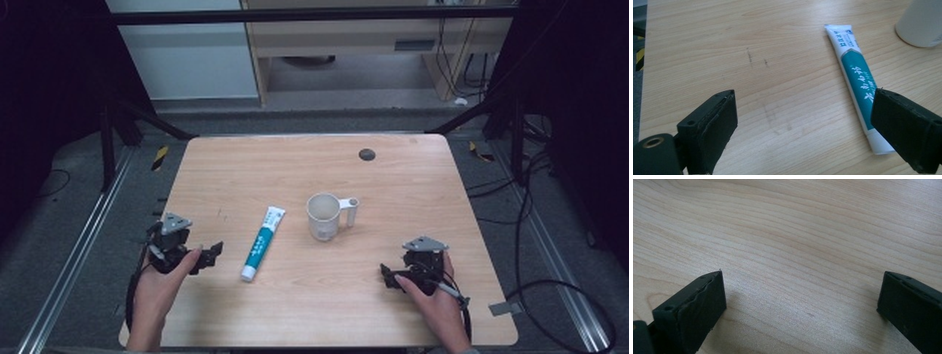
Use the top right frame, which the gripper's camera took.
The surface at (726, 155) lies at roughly 17.4 centimetres from the camera.
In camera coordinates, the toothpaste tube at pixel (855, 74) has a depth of 19.7 centimetres.
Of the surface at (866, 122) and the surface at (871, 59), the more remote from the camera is the surface at (871, 59).
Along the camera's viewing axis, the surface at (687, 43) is 25.4 centimetres out.
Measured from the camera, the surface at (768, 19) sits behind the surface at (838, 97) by 7.3 centimetres.
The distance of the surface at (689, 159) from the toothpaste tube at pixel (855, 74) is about 18.9 centimetres.
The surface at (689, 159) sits 6.2 centimetres from the camera.
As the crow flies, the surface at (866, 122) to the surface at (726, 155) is 15.8 centimetres.
